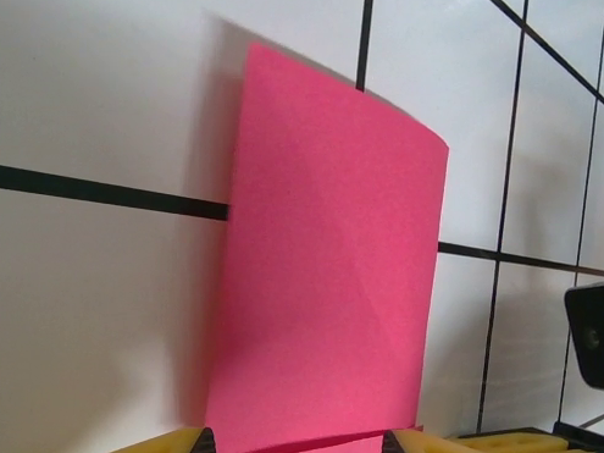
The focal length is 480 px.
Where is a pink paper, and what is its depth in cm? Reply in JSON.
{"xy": [338, 181], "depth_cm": 13.2}
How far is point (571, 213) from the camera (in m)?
0.263
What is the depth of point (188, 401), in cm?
11.3
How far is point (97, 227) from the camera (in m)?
0.096
